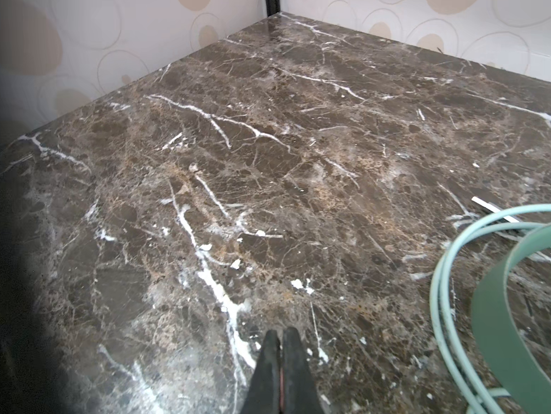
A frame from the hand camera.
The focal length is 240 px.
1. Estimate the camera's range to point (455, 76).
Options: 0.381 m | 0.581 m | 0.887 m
0.381 m
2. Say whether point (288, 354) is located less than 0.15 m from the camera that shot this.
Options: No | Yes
Yes
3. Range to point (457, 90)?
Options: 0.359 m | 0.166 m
0.359 m
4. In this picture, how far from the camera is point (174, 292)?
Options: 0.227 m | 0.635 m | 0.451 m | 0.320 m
0.227 m
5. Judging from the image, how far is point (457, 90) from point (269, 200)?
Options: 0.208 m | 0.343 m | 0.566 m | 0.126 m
0.343 m
